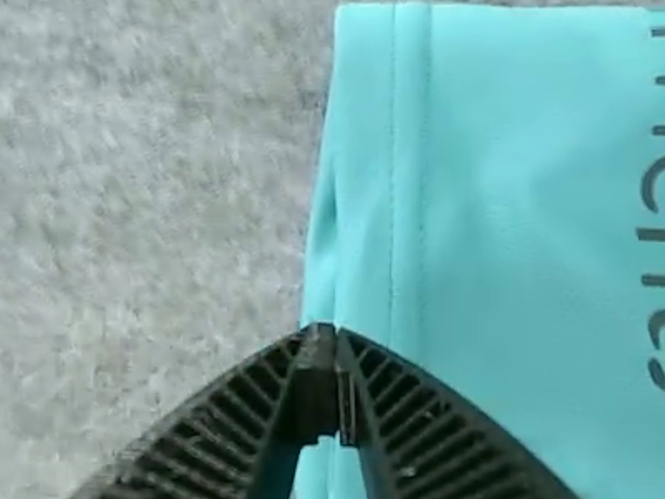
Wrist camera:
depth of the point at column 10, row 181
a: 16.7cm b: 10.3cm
a
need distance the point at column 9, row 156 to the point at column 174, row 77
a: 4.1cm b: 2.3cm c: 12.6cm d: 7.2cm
a
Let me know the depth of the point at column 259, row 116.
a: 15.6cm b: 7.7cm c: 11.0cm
a
